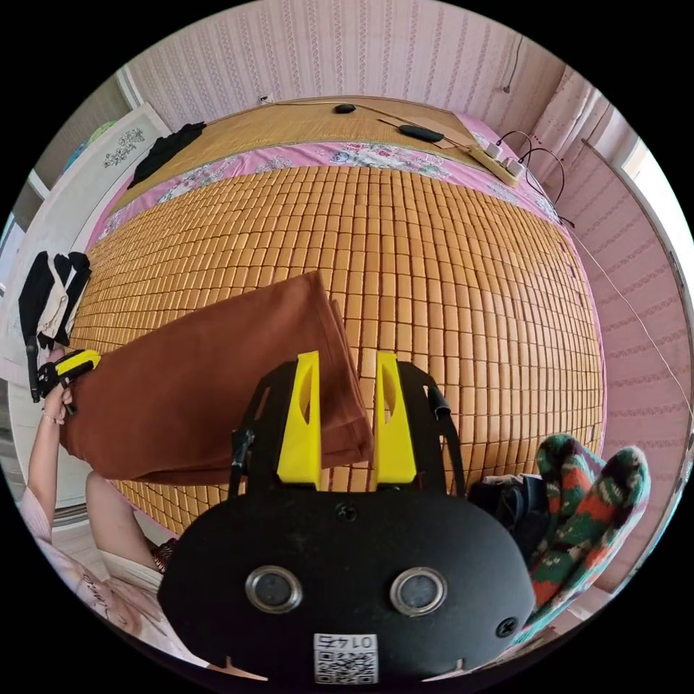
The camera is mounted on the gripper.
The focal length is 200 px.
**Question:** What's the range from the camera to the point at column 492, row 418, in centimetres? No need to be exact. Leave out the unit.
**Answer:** 27

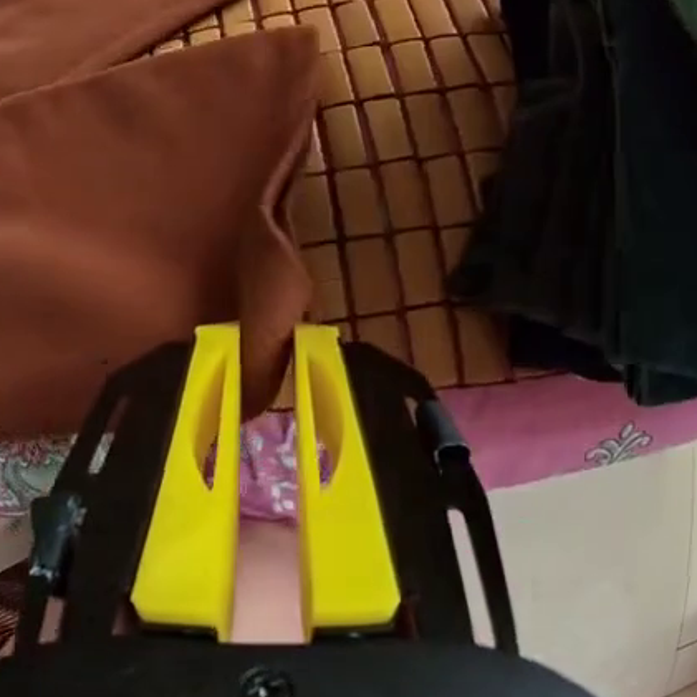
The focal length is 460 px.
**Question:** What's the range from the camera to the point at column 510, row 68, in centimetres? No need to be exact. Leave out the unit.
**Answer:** 27

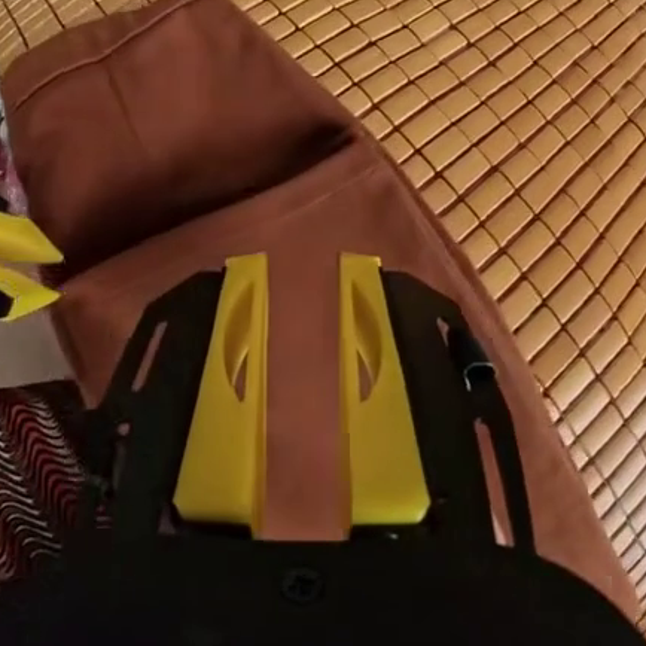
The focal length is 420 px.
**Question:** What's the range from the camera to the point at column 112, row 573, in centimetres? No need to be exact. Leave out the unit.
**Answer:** 5

